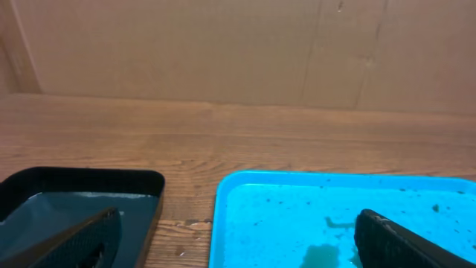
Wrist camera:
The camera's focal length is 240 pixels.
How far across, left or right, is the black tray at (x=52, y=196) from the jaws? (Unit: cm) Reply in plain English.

Laterally, the black tray at (x=52, y=196) lies away from the gripper tips by 24cm left.

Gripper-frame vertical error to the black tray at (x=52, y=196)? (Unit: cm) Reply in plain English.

The up/down offset of the black tray at (x=52, y=196) from the tool axis, in gripper coordinates, is 13cm down.

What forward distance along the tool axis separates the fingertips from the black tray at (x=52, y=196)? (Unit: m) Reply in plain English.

The fingertips would come level with the black tray at (x=52, y=196) after a forward move of 0.17m.

